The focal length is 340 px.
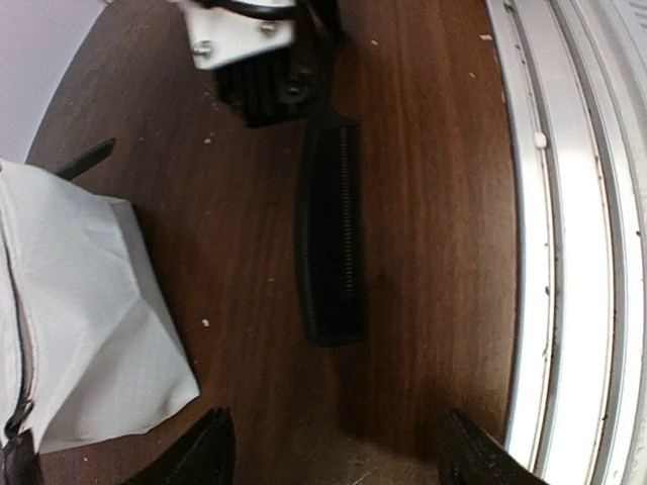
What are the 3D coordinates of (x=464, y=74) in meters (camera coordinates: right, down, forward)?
(0.071, -0.096, 0.156)

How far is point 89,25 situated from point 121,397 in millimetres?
818

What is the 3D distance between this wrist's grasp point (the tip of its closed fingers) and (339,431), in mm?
53

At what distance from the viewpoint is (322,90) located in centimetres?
11.7

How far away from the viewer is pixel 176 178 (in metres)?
0.218

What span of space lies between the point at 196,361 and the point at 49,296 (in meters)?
0.089

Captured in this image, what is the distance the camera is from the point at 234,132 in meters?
0.206

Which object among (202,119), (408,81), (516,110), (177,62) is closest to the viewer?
(516,110)

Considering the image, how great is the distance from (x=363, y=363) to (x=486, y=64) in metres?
0.166

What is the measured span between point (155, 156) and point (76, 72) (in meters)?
0.444

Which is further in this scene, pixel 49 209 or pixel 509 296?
pixel 49 209

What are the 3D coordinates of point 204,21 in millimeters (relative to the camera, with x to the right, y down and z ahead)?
(-46, -83, 97)

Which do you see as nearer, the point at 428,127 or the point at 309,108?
the point at 309,108

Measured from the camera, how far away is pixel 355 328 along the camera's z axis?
0.147m

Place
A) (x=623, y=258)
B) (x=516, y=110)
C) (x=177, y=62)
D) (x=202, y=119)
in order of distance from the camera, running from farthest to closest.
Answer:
(x=177, y=62) > (x=202, y=119) > (x=516, y=110) > (x=623, y=258)

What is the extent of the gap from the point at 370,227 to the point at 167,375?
127 millimetres

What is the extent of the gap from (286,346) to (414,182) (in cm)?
9.8

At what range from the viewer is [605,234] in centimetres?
11.4

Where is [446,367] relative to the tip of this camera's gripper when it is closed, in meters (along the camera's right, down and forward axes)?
(0.046, -0.006, 0.036)

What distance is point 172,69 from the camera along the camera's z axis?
267 millimetres

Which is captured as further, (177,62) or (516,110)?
(177,62)

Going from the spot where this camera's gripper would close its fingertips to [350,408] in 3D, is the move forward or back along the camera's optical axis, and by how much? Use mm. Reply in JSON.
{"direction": "forward", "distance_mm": 46}

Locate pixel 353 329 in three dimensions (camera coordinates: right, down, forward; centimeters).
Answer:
(0.9, 3.4, 14.7)

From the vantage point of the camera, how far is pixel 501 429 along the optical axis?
0.114 meters

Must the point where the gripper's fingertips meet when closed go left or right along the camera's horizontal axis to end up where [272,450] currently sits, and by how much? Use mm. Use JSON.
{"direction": "left", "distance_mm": 30}

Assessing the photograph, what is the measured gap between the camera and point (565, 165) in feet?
0.415

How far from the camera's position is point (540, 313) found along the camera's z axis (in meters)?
0.119
